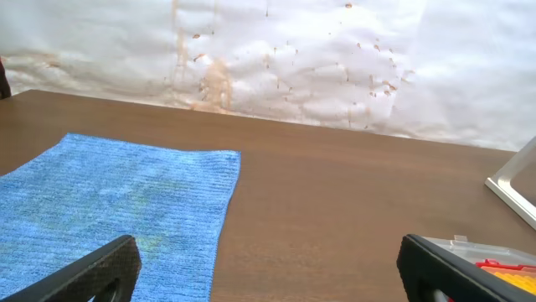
the cloth seen at column 103, row 189 horizontal side vs hand:
left
the cloth seen at column 103, row 189 forward separation from fingertips along the tool axis (inches):
8.5
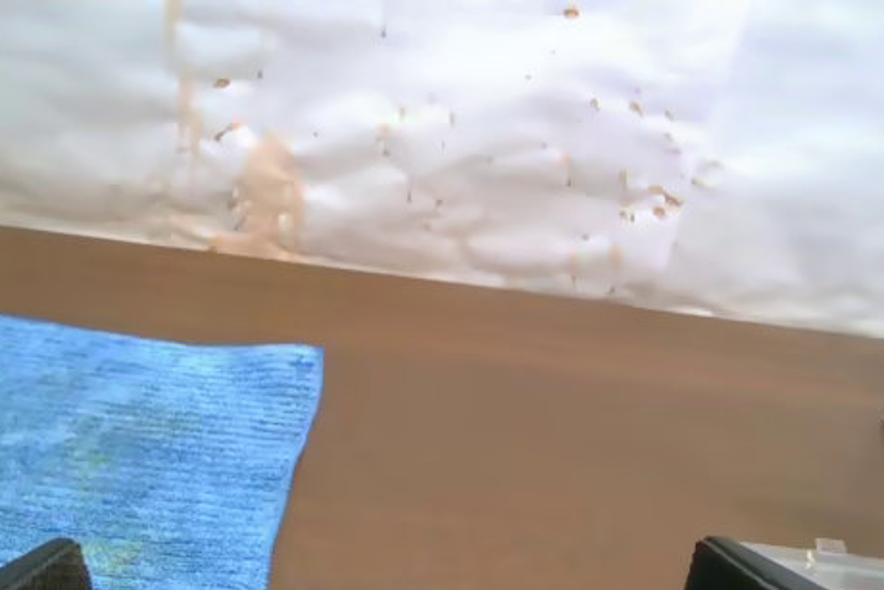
the cloth seen at column 8, row 433 horizontal side vs hand:
left
the cloth seen at column 8, row 433 forward separation from fingertips along the tool axis (inches):
8.4
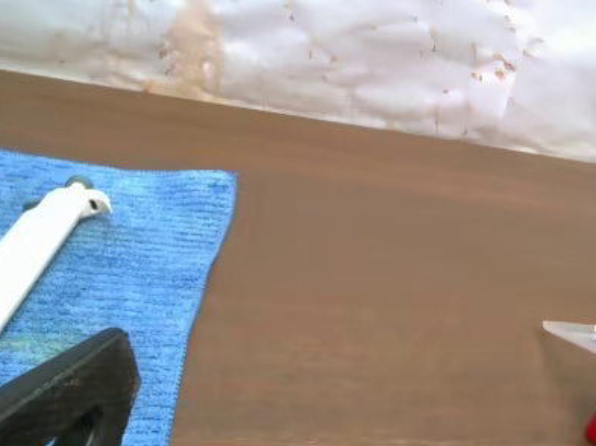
the cloth seen at column 125, row 276 horizontal side vs hand:
left
the cloth seen at column 125, row 276 forward separation from fingertips along the tool axis (inches):
7.2
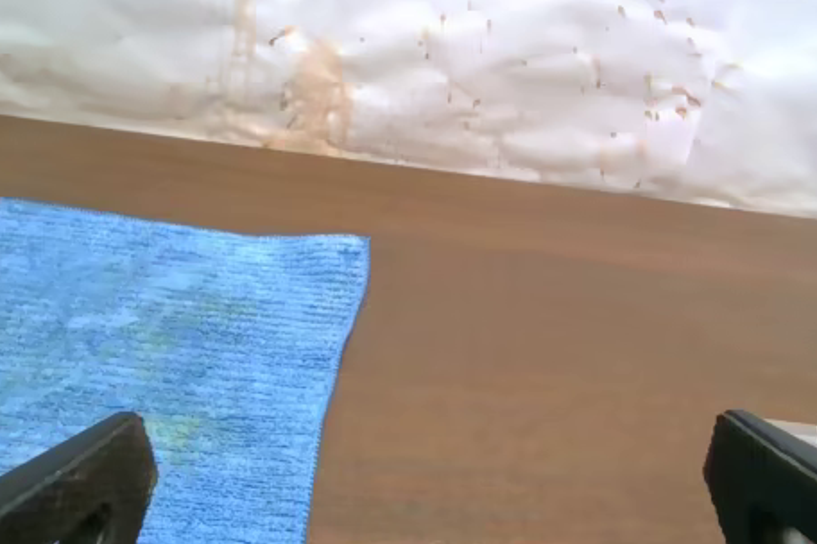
the cloth seen at column 76, row 315 horizontal side vs hand:
left
the cloth seen at column 76, row 315 forward separation from fingertips along the tool axis (inches):
8.5
